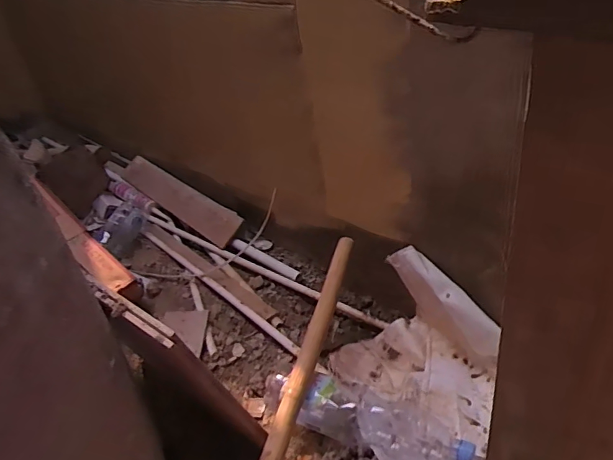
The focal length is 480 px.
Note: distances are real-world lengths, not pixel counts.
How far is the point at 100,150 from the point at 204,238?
446mm

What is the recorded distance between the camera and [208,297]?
1.116 metres

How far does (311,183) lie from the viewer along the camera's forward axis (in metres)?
1.023

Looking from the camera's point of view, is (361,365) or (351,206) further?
(351,206)

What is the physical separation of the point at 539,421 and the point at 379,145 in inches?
25.11

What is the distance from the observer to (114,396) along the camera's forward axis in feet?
1.572

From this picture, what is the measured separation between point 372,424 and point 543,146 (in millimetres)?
550

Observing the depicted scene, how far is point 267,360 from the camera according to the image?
93.1 cm

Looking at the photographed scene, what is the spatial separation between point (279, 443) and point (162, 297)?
57.3 centimetres

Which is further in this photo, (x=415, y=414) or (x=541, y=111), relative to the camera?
(x=415, y=414)

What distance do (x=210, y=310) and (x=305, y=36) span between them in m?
0.589

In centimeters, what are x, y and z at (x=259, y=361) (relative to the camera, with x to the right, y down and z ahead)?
(-8.9, 25.4, 93.8)

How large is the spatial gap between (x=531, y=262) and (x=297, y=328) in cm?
66.5

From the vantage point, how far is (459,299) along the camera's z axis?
820mm

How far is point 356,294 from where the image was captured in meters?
1.062

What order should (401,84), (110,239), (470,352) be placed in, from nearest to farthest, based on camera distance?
(401,84), (470,352), (110,239)

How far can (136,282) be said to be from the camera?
106.4 cm

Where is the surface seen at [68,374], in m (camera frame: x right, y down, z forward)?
(-0.203, 0.123, 0.420)

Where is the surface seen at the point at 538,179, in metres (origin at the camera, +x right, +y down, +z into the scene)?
(0.184, -0.040, 0.377)

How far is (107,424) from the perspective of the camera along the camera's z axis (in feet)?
1.527

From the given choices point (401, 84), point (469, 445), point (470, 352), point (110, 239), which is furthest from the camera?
point (110, 239)

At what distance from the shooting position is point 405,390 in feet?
2.656
